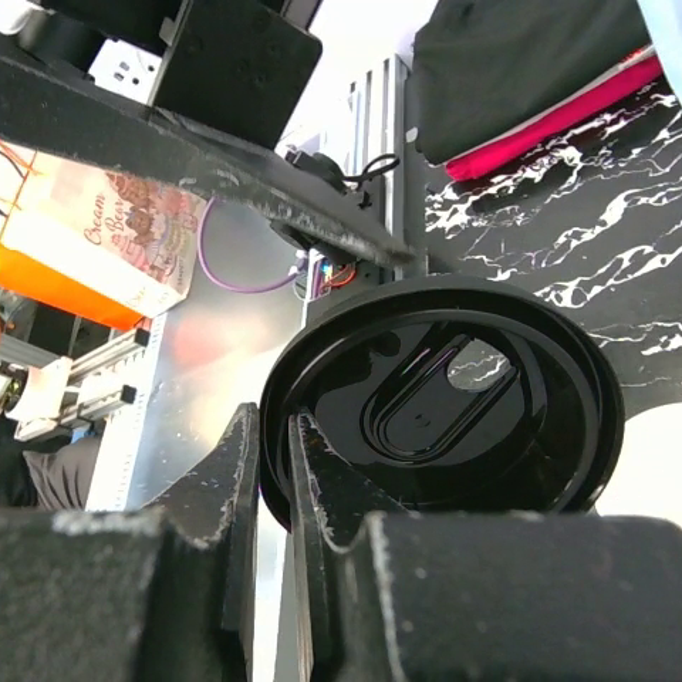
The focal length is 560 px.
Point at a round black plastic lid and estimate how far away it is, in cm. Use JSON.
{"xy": [524, 434], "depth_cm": 14.8}
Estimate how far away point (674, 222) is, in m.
0.41
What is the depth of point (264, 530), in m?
0.59
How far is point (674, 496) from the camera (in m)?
0.28
